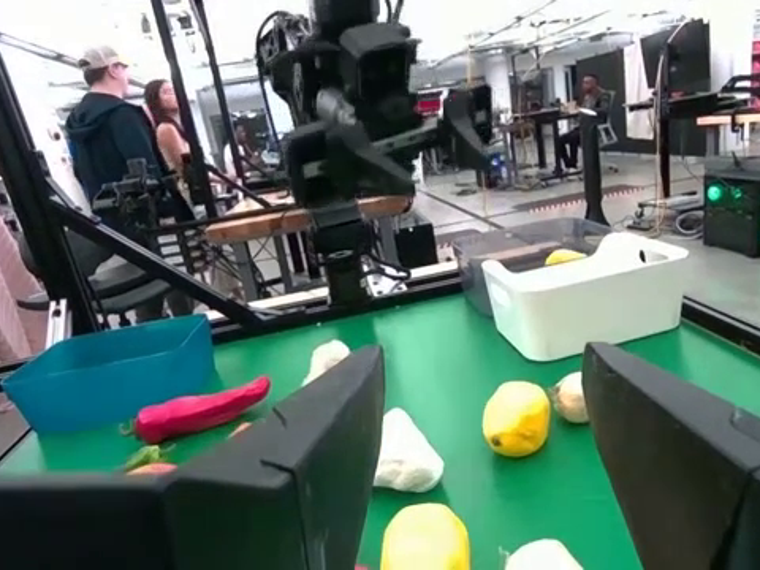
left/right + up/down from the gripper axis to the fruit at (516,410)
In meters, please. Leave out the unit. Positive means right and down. [0.055, 0.169]
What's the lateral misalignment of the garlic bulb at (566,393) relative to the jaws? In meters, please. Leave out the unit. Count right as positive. 0.100
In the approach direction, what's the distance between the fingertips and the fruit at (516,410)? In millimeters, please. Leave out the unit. 230
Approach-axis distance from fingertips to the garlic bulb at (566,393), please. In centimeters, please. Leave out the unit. 26.3
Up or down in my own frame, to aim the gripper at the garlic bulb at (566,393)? down
